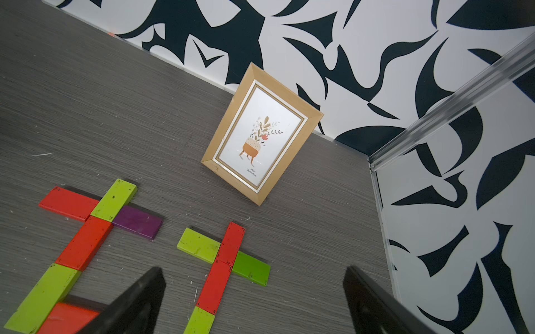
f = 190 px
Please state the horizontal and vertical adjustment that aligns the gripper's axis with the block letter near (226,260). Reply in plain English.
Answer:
Move 5.0 centimeters left and 15.9 centimeters down.
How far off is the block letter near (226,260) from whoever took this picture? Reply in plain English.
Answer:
28.8 centimeters or so.
